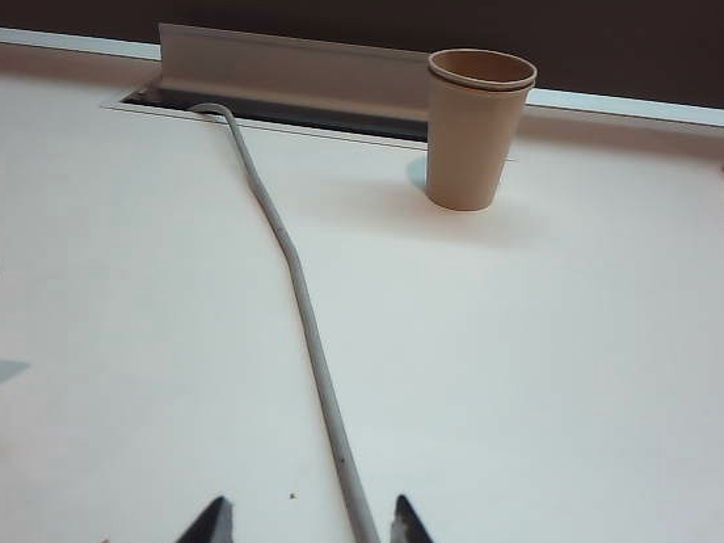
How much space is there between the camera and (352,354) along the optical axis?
0.308 metres

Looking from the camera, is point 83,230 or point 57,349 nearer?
point 57,349

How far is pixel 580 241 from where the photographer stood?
418 mm

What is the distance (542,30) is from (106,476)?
0.549 metres

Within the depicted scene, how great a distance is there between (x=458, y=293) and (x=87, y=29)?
0.570 m

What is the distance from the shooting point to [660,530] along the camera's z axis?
23.4cm

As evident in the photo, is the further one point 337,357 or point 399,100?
point 399,100

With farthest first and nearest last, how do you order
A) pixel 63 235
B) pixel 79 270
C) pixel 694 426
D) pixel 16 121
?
pixel 16 121, pixel 63 235, pixel 79 270, pixel 694 426

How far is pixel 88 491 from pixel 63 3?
0.623 m

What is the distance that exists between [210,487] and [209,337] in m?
0.092

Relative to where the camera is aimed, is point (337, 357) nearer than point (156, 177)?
Yes

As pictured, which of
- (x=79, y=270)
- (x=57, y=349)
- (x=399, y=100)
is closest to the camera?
(x=57, y=349)

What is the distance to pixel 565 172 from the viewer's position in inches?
20.15

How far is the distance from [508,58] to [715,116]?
0.315 m

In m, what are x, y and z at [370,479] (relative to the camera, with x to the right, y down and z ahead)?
(0.004, 0.086, 0.246)

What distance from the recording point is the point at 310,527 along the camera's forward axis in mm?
228

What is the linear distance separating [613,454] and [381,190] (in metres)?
0.267

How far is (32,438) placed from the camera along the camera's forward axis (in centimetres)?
25.7

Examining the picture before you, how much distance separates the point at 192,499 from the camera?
0.236 m

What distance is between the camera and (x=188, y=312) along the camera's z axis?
1.084 feet

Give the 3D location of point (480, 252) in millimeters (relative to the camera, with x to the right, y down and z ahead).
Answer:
(80, -13, 399)

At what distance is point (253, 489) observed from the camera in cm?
24.1

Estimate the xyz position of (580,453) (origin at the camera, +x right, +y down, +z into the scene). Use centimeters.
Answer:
(9.7, 8.1, 26.4)
